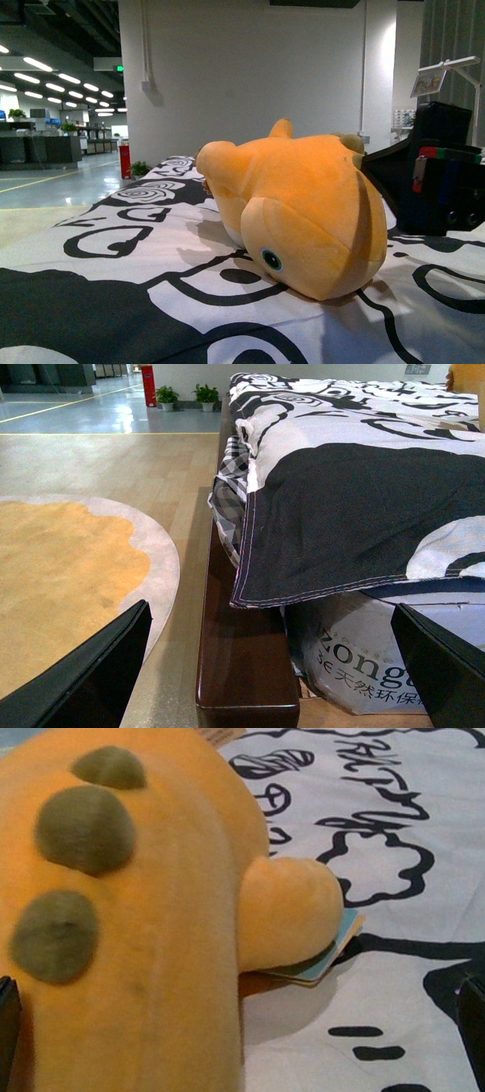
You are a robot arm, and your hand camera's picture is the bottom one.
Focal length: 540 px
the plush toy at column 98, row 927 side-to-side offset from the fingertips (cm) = 2.7 to the left
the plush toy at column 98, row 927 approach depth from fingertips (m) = 0.017
